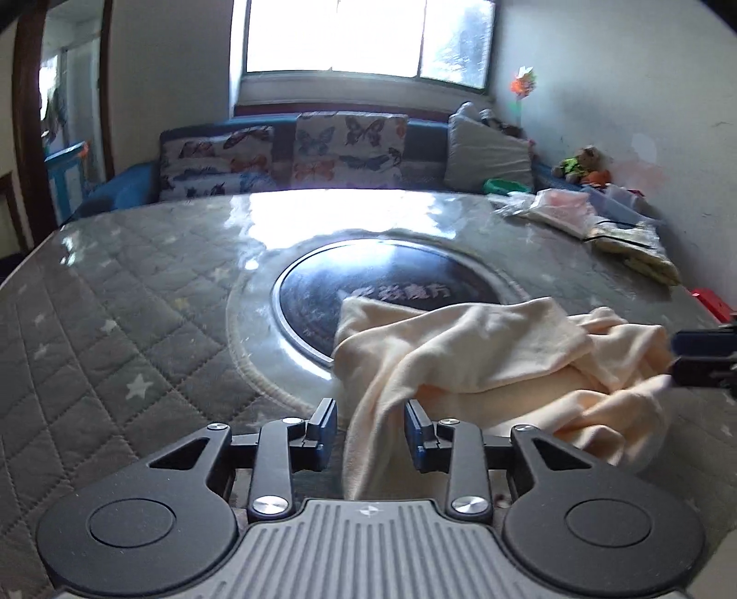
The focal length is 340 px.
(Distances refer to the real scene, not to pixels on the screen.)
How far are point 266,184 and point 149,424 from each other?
5.288 feet

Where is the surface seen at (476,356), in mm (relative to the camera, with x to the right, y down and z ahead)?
(70, 21, 219)

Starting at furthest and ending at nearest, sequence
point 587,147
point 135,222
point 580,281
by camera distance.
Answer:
point 587,147 > point 135,222 > point 580,281

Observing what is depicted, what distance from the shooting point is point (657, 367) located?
0.225m

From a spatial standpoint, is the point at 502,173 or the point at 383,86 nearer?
the point at 502,173

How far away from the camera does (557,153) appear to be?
191.6cm

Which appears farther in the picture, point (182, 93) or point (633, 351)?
point (182, 93)

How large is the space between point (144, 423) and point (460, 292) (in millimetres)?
317

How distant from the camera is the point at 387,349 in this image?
0.674 ft

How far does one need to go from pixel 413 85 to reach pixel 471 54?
2.392 feet

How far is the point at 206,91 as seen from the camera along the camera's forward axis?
144.7 cm

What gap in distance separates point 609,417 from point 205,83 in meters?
2.176

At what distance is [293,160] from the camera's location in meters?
1.666

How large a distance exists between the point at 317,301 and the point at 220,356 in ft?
0.366

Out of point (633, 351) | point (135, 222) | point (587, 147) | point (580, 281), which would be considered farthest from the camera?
point (587, 147)

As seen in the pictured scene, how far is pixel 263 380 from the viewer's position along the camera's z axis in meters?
0.237

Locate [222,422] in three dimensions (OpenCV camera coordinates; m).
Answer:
(-0.097, 0.064, 0.202)

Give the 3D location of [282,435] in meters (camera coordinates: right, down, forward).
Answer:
(-0.027, 0.033, 0.097)

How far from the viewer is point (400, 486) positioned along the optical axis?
15.7 centimetres

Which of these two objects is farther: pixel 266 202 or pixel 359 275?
pixel 266 202

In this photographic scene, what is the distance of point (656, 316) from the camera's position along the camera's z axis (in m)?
0.361

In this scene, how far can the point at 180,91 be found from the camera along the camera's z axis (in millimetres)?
1389

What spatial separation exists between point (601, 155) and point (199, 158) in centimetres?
229.8
